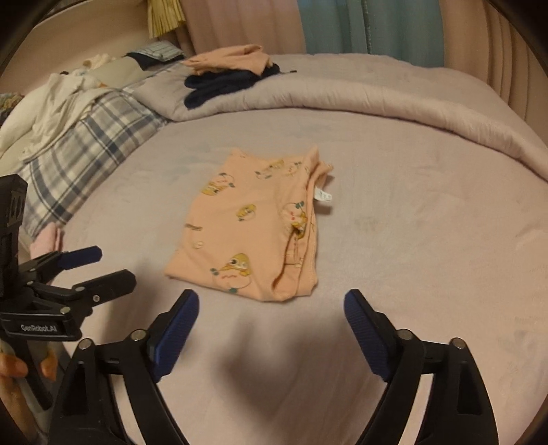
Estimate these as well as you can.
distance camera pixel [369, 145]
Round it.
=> The distance from the camera to pixel [369, 145] is 35 cm.
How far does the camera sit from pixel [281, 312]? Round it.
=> The camera depth at pixel [281, 312] is 20 cm.
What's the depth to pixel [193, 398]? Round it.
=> The camera's distance to pixel [193, 398] comes out to 15 cm.
